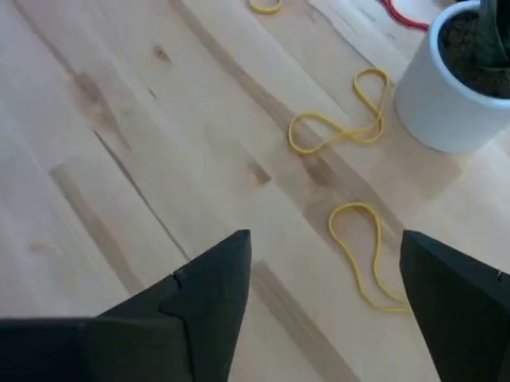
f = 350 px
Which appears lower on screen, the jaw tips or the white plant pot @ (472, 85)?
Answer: the jaw tips
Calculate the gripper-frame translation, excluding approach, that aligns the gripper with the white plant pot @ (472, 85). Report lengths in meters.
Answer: 0.108 right and 0.040 up
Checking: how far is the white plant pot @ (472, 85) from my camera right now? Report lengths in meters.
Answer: 0.237
